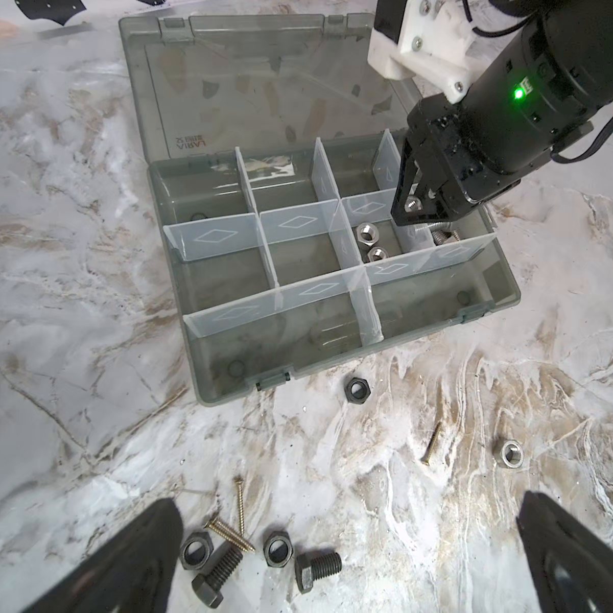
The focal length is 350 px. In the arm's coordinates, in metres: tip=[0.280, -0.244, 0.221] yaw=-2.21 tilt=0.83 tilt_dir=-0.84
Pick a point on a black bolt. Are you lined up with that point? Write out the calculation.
Black bolt: pixel (207, 584)
Spot straight below the gripper: (295, 476)
Gap right in the picture ≈ -0.060 m
Gap up in the picture ≈ -0.065 m
Picture right, in the arm's axes = (cos(yaw), sin(yaw)) = (cos(-2.21), sin(-2.21)) = (-0.597, -0.803)
Picture up, in the arm's axes = (-sin(yaw), cos(yaw)) = (0.803, -0.597)
Move = gap right × picture right + gap up × picture up = -0.060 × (-0.597, -0.803) + (-0.065) × (0.803, -0.597) = (-0.016, 0.087) m
Target = tip + move = (0.280, -0.244) + (-0.016, 0.087) = (0.264, -0.157) m
Distance to move = √((-0.016)² + 0.087²) = 0.088 m
Lined up (within 0.02 m)? 0.088 ≥ 0.02, so no
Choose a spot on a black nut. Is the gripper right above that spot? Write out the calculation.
Black nut: pixel (357, 388)
Spot straight below the gripper: (295, 476)
Gap right in the picture ≈ 0.053 m
Gap up in the picture ≈ 0.069 m
Picture right, in the arm's axes = (cos(yaw), sin(yaw)) = (cos(-2.21), sin(-2.21)) = (-0.597, -0.803)
Picture up, in the arm's axes = (-sin(yaw), cos(yaw)) = (0.803, -0.597)
Move = gap right × picture right + gap up × picture up = 0.053 × (-0.597, -0.803) + 0.069 × (0.803, -0.597) = (0.024, -0.084) m
Target = tip + move = (0.280, -0.244) + (0.024, -0.084) = (0.304, -0.328) m
Distance to move = √(0.024² + (-0.084)²) = 0.087 m
Lined up (within 0.02 m)? 0.087 ≥ 0.02, so no
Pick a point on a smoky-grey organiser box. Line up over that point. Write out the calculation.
Smoky-grey organiser box: pixel (272, 122)
Spot straight below the gripper: (295, 476)
Gap right in the picture ≈ -0.043 m
Gap up in the picture ≈ 0.342 m
Picture right, in the arm's axes = (cos(yaw), sin(yaw)) = (cos(-2.21), sin(-2.21)) = (-0.597, -0.803)
Picture up, in the arm's axes = (-sin(yaw), cos(yaw)) = (0.803, -0.597)
Move = gap right × picture right + gap up × picture up = -0.043 × (-0.597, -0.803) + 0.342 × (0.803, -0.597) = (0.300, -0.170) m
Target = tip + move = (0.280, -0.244) + (0.300, -0.170) = (0.580, -0.414) m
Distance to move = √(0.300² + (-0.170)²) = 0.345 m
Already lined up (within 0.02 m)? 0.345 ≥ 0.02, so no
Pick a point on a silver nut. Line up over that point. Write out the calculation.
Silver nut: pixel (367, 235)
Spot straight below the gripper: (295, 476)
Gap right in the picture ≈ 0.064 m
Gap up in the picture ≈ 0.219 m
Picture right, in the arm's axes = (cos(yaw), sin(yaw)) = (cos(-2.21), sin(-2.21)) = (-0.597, -0.803)
Picture up, in the arm's axes = (-sin(yaw), cos(yaw)) = (0.803, -0.597)
Move = gap right × picture right + gap up × picture up = 0.064 × (-0.597, -0.803) + 0.219 × (0.803, -0.597) = (0.138, -0.182) m
Target = tip + move = (0.280, -0.244) + (0.138, -0.182) = (0.418, -0.426) m
Distance to move = √(0.138² + (-0.182)²) = 0.228 m
Already lined up (within 0.02 m)? 0.228 ≥ 0.02, so no
